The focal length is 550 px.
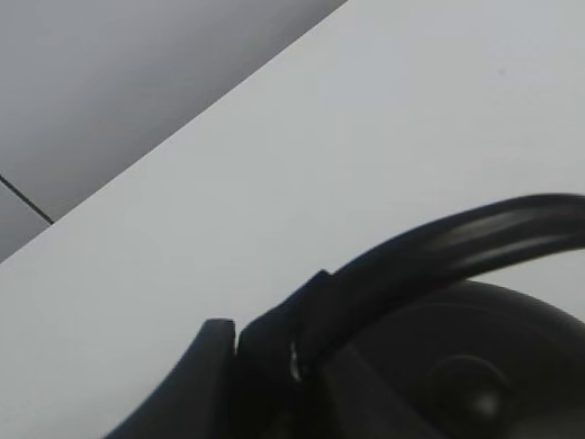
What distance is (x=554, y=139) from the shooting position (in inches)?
12.24

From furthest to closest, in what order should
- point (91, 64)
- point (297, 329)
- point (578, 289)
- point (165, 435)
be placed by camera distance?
1. point (91, 64)
2. point (578, 289)
3. point (297, 329)
4. point (165, 435)

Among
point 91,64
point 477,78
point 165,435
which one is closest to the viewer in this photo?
point 165,435

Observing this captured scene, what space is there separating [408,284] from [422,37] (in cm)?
34.4

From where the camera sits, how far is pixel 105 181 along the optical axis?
0.472 m

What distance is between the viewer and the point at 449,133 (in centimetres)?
33.8

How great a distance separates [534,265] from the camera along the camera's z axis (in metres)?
0.275

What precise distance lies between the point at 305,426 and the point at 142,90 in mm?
396

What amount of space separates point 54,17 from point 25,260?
0.579 feet

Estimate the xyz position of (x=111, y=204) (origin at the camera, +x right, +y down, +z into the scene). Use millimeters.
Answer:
(-135, -11, 410)

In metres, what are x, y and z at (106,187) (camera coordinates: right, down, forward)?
(-0.144, -0.025, 0.423)

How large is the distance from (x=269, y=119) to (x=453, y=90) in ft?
0.417

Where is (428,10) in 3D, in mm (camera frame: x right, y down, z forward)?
(98, -151, 408)

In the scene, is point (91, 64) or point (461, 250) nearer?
point (461, 250)

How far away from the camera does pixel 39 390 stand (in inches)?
13.15

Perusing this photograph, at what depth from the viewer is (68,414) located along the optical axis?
31.7 centimetres

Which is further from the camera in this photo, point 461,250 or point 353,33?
point 353,33

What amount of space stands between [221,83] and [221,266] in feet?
0.678

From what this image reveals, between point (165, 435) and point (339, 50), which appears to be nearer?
point (165, 435)

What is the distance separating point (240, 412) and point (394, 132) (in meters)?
0.278

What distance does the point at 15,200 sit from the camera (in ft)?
1.435

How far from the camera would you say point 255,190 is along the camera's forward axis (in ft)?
1.200

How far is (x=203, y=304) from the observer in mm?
328
